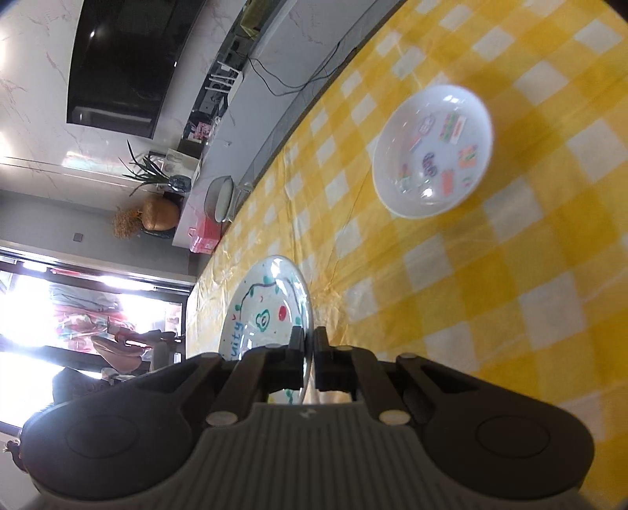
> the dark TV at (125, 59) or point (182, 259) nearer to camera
The dark TV at (125, 59).
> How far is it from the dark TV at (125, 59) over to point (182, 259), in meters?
2.00 meters.
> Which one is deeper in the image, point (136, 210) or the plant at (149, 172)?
Point (136, 210).
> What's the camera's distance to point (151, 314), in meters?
2.88 meters.
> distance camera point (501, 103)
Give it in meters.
0.13 meters.
